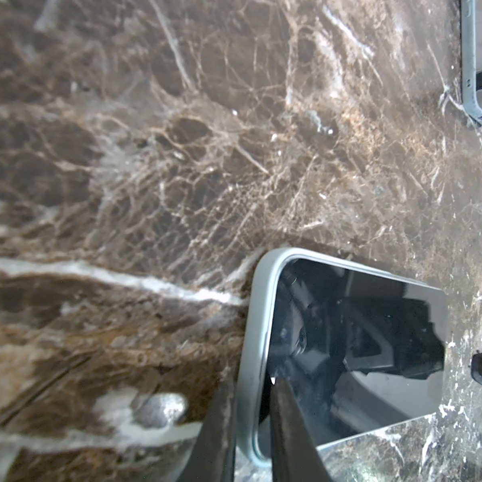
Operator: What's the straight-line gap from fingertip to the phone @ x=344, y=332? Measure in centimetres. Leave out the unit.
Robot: 5.3
